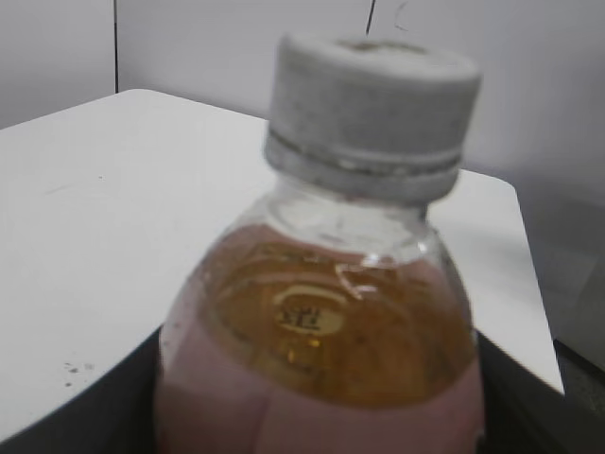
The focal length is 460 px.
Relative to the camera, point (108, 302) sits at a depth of 0.30m.
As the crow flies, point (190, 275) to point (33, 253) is 0.11m.
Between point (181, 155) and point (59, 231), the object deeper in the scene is point (181, 155).
